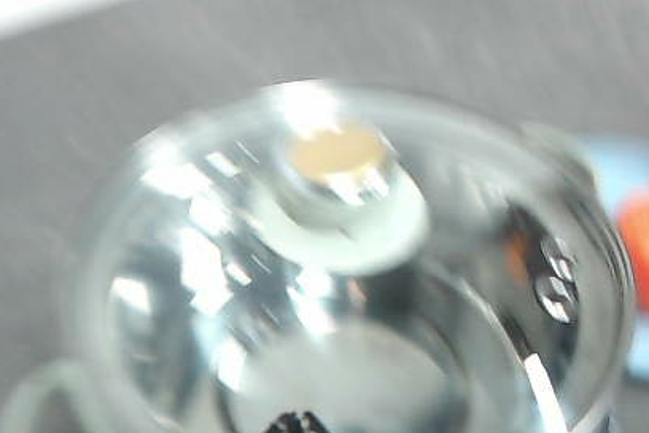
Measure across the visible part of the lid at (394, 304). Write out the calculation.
Real size ≈ 23.7 cm
Edges: (78, 243), (624, 350)
Size in the image = √((624 − 78)² + (350 − 243)²) = 556 px
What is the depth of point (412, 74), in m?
0.659
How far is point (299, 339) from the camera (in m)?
0.444
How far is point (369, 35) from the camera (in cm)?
70.6
